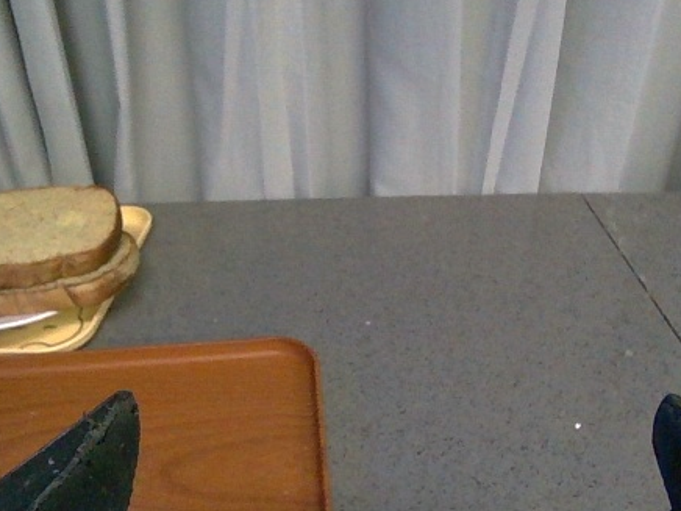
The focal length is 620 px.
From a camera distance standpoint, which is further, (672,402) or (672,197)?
(672,197)

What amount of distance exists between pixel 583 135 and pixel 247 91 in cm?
34.6

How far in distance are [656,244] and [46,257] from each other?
21.46 inches

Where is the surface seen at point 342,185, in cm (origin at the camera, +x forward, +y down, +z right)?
(70.0, -7.8, 0.3)

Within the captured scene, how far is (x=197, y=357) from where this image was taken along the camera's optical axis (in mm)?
464

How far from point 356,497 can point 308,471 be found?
0.114 feet

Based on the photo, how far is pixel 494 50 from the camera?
588 mm

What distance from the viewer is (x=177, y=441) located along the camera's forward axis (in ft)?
1.308

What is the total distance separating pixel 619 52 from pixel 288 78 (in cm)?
31.8

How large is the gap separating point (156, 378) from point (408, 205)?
1.118ft

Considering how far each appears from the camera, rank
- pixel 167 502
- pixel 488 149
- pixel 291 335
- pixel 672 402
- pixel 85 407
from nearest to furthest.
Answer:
pixel 672 402 < pixel 167 502 < pixel 85 407 < pixel 291 335 < pixel 488 149

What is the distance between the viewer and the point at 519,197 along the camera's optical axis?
687 mm

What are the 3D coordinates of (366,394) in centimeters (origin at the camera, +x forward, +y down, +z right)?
(43.4, 9.8, 1.8)

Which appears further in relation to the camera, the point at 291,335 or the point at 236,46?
the point at 236,46

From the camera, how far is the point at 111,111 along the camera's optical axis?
0.645m

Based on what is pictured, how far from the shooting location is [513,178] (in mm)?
673

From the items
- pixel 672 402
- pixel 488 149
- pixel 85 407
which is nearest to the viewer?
pixel 672 402

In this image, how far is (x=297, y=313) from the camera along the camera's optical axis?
516 millimetres

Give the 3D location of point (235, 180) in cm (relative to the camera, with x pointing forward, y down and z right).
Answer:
(67.3, -8.0, -11.3)

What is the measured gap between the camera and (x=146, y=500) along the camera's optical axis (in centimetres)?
36.1

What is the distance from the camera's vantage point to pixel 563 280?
0.550 meters

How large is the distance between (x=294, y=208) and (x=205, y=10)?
0.706ft

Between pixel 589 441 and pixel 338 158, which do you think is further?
pixel 338 158
